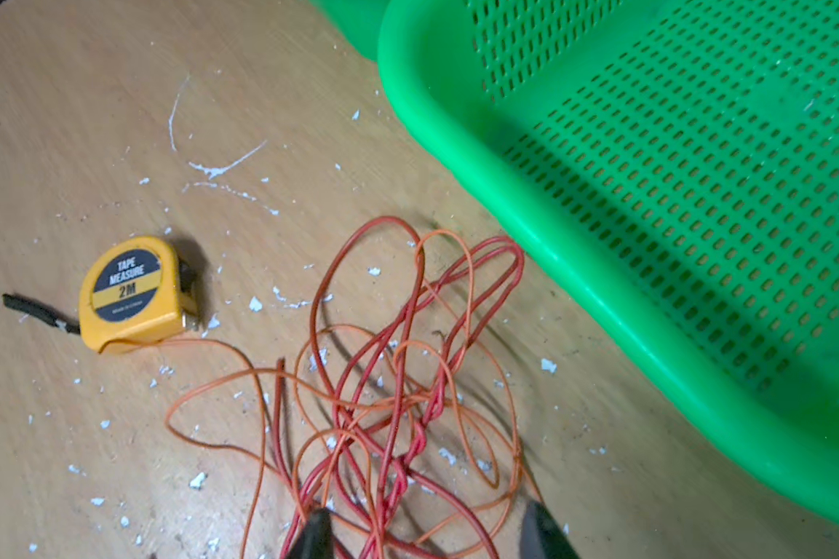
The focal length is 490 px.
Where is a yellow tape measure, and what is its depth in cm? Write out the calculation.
Pixel: (137, 288)
Edges: (123, 242), (144, 343)
Span in the image = sqrt((144 - 123)^2 + (343 - 242)^2) = 103 px
True span ≈ 5.8 cm
Distance from the camera = focal length * true span / span in the image = 490 * 5.8 / 103 = 27.6 cm
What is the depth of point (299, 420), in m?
0.247
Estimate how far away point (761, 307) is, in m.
0.226
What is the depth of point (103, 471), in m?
0.253
